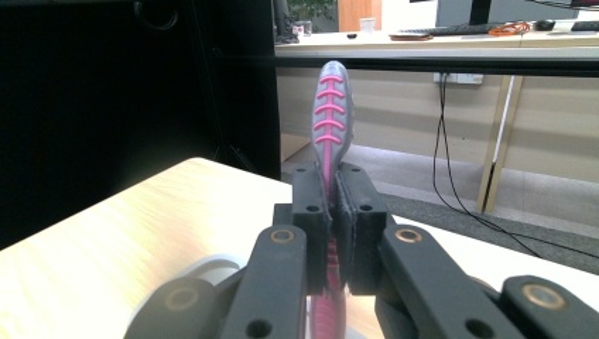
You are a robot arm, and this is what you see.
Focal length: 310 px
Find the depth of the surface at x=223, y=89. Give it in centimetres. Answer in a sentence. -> The distance between the lens and the surface at x=223, y=89 is 155.0 centimetres.
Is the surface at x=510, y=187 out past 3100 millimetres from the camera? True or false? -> false
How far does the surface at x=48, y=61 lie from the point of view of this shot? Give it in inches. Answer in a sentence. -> Measured from the camera, the surface at x=48, y=61 is 42.2 inches away.
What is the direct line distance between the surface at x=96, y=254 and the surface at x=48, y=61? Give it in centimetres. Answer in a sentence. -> The direct distance between the surface at x=96, y=254 and the surface at x=48, y=61 works out to 102.8 centimetres.
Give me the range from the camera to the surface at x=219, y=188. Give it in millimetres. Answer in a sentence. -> The estimated depth of the surface at x=219, y=188 from the camera is 532 millimetres.
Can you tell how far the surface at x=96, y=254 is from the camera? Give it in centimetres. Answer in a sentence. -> The camera sees the surface at x=96, y=254 at a depth of 40.9 centimetres.
